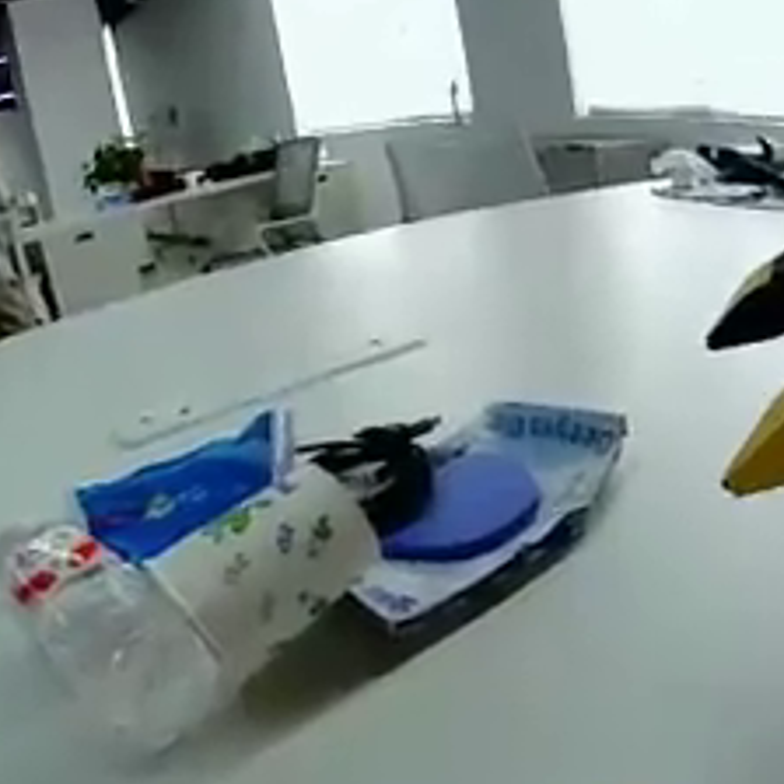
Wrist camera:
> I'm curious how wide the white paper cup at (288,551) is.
2.0 inches
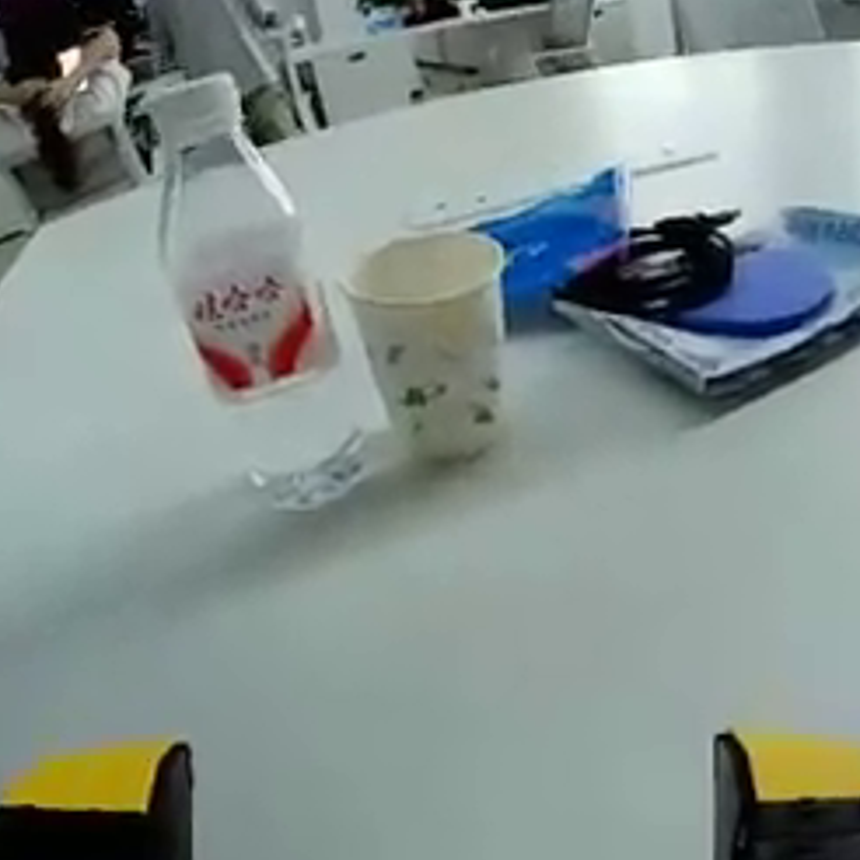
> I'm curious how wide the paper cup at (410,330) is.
2.1 inches
